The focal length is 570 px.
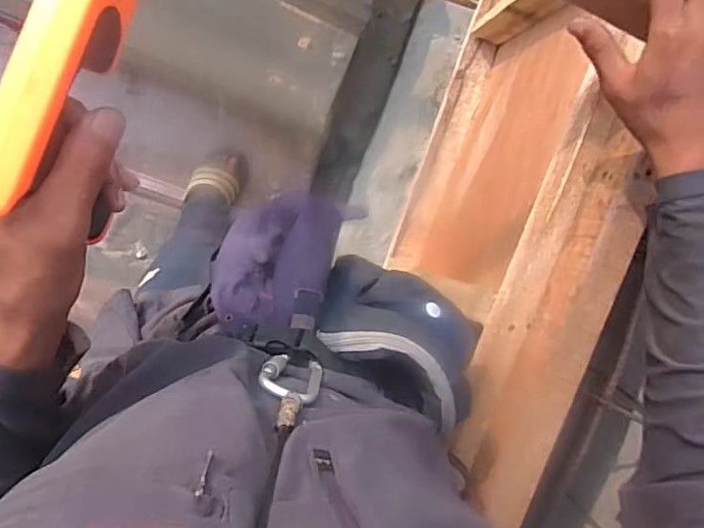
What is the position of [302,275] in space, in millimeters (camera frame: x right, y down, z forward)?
(-41, 9, 464)

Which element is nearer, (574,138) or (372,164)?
(574,138)

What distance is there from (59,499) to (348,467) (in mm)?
134

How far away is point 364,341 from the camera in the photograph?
42.6 cm

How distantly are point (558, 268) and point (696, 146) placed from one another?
0.581 ft

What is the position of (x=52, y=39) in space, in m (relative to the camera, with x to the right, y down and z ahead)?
(-0.127, -0.095, 0.232)

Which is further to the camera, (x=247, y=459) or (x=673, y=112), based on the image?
(x=673, y=112)

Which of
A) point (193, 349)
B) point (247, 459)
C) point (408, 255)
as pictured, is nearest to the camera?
point (247, 459)

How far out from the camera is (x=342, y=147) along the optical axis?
61.50 inches

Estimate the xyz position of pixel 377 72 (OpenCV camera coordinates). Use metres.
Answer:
(0.066, -0.518, 1.547)

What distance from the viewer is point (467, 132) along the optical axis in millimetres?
1055

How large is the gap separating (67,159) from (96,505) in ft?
0.473

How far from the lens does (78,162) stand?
0.245m

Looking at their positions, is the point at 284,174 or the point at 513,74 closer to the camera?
the point at 513,74

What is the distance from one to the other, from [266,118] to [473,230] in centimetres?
64.9

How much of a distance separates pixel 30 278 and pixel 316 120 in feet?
3.530

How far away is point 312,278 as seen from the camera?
1.520ft

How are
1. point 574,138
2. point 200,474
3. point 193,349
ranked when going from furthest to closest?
point 574,138 → point 193,349 → point 200,474

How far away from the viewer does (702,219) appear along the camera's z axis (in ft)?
1.383

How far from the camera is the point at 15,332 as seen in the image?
0.270 meters

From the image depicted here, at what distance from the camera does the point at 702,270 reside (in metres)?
0.418

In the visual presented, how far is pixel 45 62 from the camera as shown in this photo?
231 millimetres

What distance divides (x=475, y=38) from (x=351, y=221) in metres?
0.519
